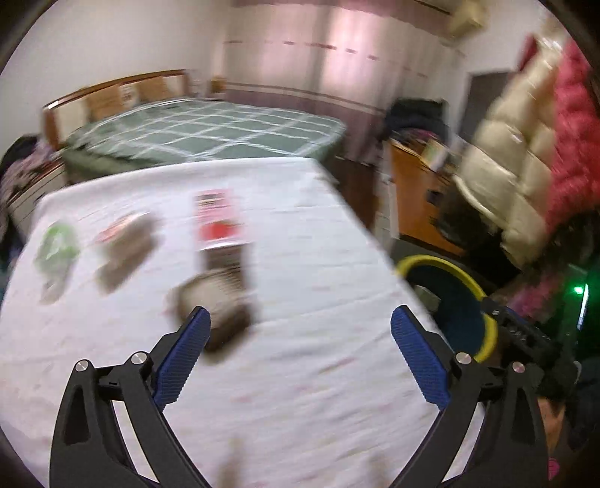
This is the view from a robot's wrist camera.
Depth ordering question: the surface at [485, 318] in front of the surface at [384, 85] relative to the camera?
yes
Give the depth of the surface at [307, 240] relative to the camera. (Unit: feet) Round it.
1ft
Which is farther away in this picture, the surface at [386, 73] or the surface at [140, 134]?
the surface at [386, 73]
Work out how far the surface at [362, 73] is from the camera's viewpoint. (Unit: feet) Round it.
7ft
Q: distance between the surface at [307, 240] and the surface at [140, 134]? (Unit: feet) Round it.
5ft
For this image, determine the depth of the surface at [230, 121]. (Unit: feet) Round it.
5ft
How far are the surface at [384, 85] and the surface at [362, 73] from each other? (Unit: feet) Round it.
1ft
